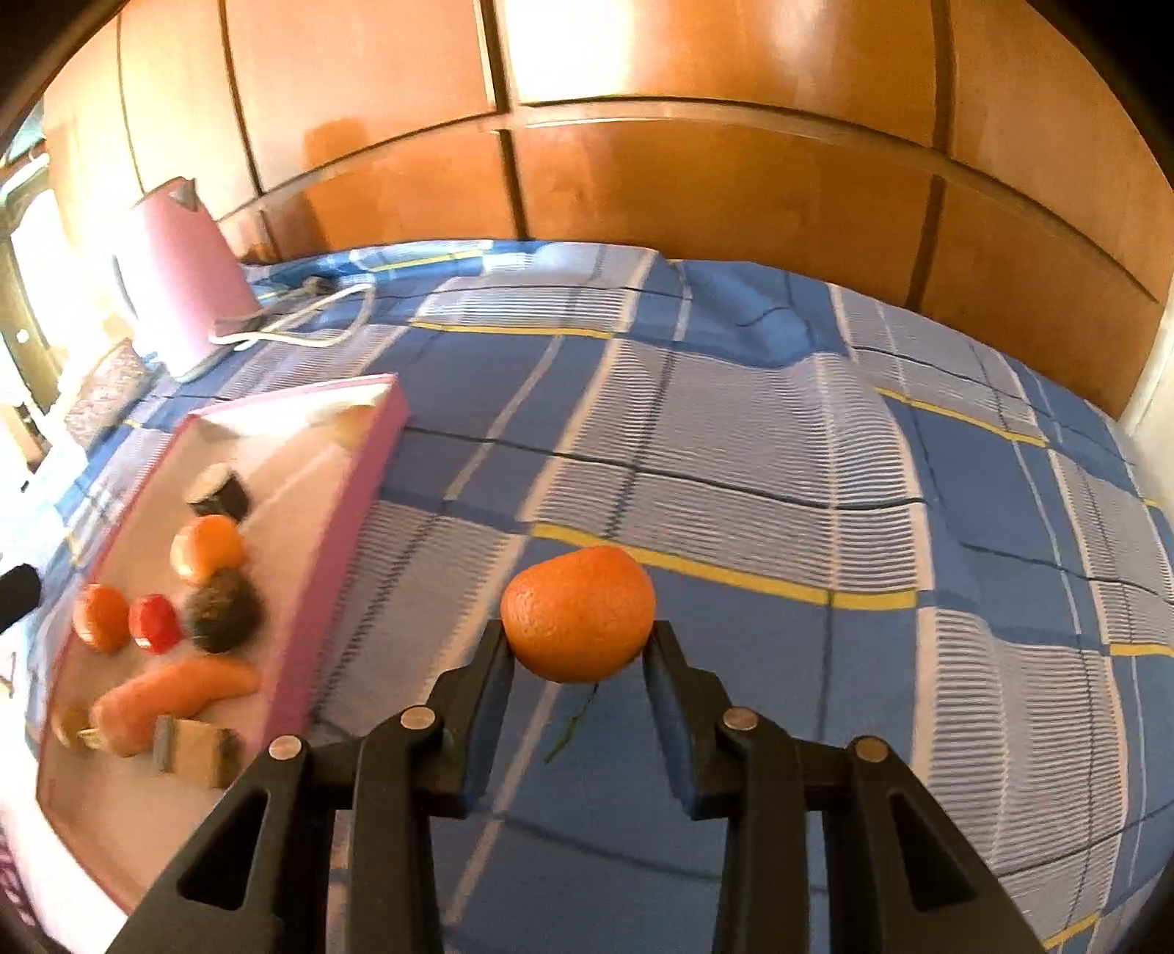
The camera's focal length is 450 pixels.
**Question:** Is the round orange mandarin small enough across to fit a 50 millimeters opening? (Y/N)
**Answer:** Y

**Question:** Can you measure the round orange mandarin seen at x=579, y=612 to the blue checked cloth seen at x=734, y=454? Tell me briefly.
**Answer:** Roughly 136 millimeters.

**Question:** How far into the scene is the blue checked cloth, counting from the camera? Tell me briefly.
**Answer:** Around 207 millimeters.

